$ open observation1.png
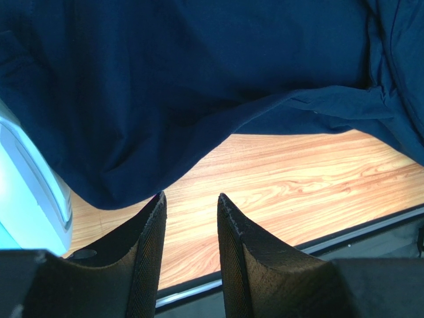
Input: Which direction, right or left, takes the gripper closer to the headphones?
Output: left
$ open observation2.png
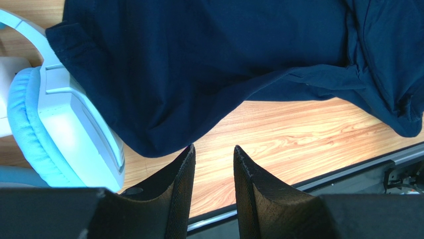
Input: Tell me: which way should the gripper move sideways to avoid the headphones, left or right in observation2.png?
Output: right
